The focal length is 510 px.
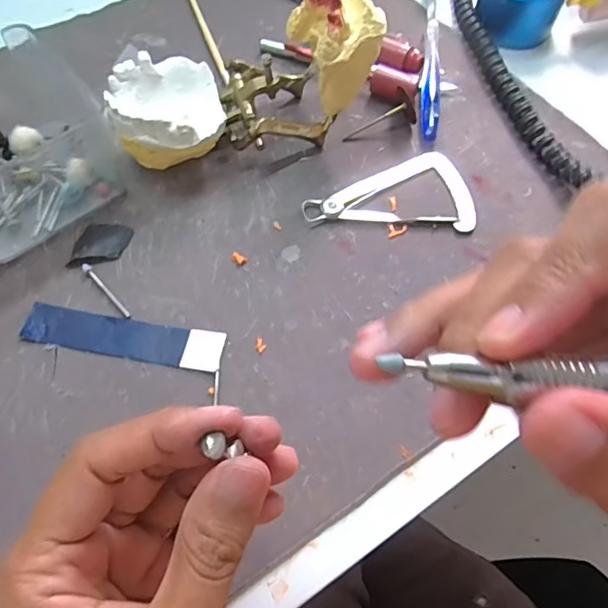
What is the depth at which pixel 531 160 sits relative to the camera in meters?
0.317

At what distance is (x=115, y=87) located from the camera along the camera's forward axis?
28.6cm

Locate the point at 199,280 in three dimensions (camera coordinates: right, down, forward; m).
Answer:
(-0.057, -0.013, 0.276)

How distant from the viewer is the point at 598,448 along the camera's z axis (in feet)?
0.336

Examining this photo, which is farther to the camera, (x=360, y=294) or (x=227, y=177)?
(x=227, y=177)

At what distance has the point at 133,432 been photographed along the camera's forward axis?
0.145 m

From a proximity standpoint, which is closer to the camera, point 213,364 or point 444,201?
point 213,364

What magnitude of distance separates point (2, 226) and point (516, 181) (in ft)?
0.990

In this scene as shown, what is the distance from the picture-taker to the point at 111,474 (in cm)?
14.6

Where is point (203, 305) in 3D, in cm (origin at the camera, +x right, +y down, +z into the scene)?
(-5.3, 0.1, 26.9)

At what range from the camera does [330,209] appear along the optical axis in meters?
0.293

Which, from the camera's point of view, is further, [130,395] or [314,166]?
[314,166]

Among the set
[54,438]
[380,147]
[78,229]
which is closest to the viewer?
[54,438]

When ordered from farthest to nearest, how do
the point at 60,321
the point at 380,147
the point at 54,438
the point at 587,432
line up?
1. the point at 380,147
2. the point at 60,321
3. the point at 54,438
4. the point at 587,432

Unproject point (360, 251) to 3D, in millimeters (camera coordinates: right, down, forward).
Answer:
(32, -30, 286)

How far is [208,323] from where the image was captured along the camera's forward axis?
10.39 inches

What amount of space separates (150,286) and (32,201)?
0.090 metres

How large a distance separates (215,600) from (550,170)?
0.294 metres

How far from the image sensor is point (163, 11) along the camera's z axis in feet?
1.273

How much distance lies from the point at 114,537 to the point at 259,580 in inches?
2.98

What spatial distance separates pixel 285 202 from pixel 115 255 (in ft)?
0.332

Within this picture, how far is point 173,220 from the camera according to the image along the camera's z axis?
297 mm

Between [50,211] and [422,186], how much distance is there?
0.713 ft
